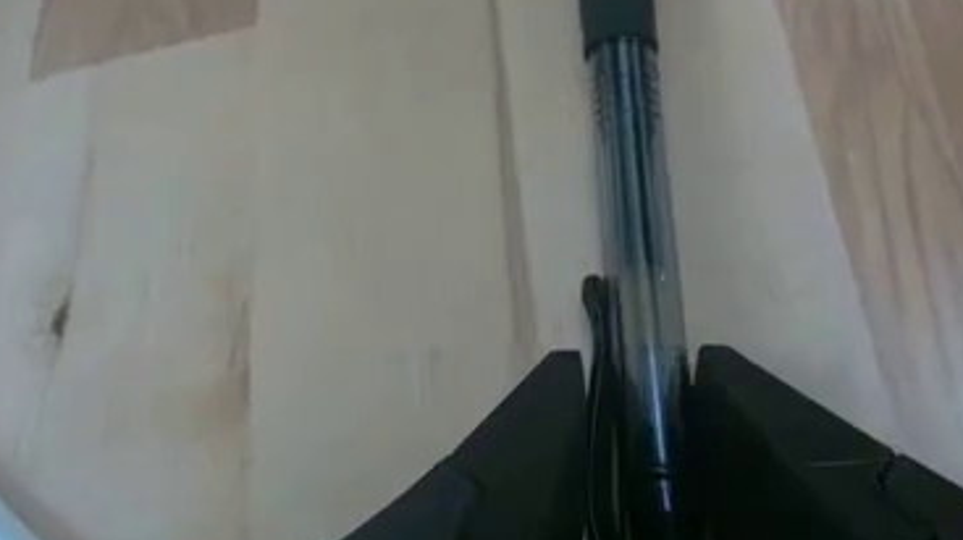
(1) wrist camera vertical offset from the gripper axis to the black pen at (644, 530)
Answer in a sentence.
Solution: Move 9 mm down.
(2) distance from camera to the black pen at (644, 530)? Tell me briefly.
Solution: 95 mm.
